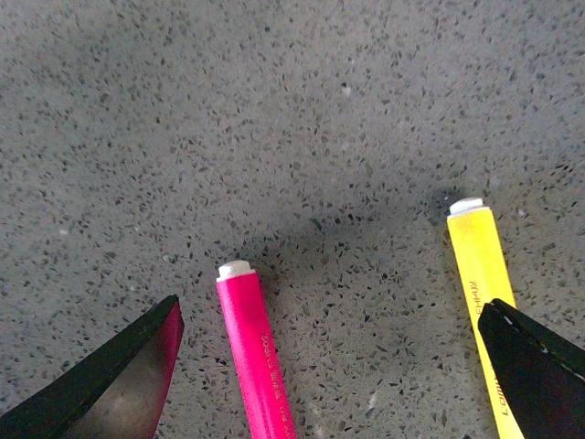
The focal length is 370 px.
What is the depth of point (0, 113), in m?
0.16
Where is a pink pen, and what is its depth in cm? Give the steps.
Pixel: (239, 283)
Opposite edges: (234, 356), (275, 347)
Span in the image = √((275 − 234)² + (356 − 347)²) = 42 px
True span ≈ 1.5 cm
Depth = focal length × true span ÷ span in the image = 370 × 1.5 ÷ 42 = 13.2 cm
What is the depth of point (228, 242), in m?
0.14
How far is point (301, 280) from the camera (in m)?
0.14
